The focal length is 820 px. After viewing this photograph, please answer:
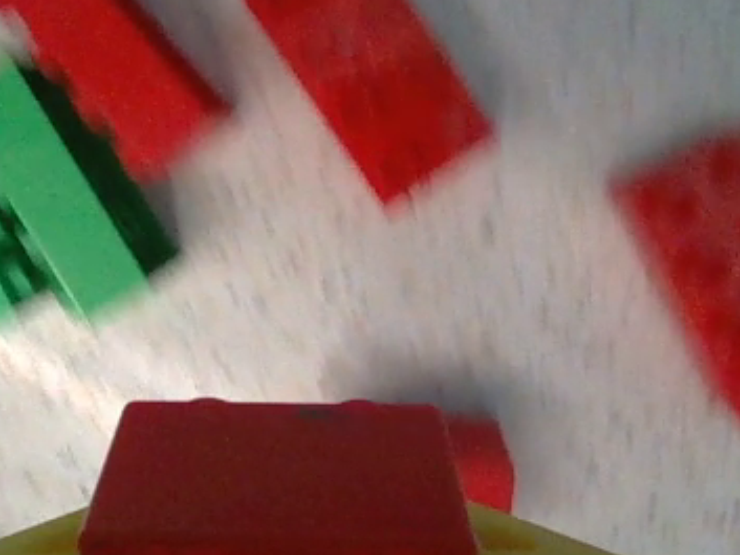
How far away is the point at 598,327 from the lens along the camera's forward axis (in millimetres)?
217

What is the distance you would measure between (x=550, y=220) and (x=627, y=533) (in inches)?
3.39

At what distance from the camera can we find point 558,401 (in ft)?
0.726

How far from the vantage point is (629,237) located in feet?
0.698

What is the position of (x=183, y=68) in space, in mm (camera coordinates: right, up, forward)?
(-44, 50, 190)

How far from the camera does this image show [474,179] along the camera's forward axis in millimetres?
210

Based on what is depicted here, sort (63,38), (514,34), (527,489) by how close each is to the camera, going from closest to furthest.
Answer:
(63,38), (514,34), (527,489)

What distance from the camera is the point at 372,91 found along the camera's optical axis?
18.7 cm

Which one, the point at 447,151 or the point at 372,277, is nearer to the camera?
the point at 447,151

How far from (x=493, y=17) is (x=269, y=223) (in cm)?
7.6

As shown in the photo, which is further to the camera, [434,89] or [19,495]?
[19,495]

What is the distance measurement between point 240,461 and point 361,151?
0.417ft

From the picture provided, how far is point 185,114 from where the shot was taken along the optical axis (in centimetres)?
17.7

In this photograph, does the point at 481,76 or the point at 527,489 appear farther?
the point at 527,489

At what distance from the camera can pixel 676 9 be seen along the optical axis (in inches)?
7.95

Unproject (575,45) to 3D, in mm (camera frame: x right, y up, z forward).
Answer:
(49, 57, 204)

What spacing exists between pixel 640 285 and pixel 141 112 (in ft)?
0.425

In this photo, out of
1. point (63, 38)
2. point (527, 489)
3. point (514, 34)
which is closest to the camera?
point (63, 38)

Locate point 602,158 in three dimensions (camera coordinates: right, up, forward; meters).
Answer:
(0.057, 0.030, 0.209)

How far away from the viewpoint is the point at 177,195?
0.212 m

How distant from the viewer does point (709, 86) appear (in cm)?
20.5

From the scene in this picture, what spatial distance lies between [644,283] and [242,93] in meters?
0.112
